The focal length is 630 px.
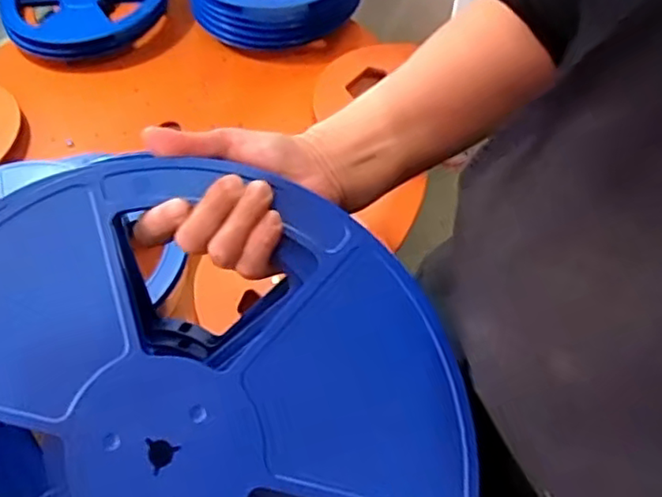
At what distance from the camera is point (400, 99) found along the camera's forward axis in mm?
402

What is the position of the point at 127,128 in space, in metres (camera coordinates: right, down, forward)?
(-0.352, -0.208, 1.045)

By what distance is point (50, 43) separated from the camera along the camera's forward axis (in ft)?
3.438

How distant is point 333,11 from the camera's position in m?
1.091

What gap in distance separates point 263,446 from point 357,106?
218 mm

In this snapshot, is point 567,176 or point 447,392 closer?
point 567,176

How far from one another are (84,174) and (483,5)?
27.0 cm

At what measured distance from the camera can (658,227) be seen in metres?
0.212

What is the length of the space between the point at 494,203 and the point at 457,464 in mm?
154

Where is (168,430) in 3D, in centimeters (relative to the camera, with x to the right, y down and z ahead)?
(-8.7, 9.7, 33.6)

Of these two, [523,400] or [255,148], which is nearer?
[523,400]

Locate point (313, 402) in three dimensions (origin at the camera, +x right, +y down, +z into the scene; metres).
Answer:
(-0.011, 0.087, 0.364)

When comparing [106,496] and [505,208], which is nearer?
[505,208]

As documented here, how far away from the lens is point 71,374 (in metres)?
0.343

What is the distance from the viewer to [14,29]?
3.503 ft

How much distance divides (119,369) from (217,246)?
0.086 meters

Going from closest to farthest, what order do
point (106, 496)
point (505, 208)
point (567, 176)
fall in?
point (567, 176)
point (505, 208)
point (106, 496)

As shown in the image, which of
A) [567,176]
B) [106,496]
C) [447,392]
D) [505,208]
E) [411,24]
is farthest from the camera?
[411,24]

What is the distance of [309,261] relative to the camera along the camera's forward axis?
0.367 meters

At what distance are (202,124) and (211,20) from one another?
18.1 centimetres

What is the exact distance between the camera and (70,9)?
107.3 cm

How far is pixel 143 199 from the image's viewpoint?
0.363m

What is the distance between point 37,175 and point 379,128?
67.4cm
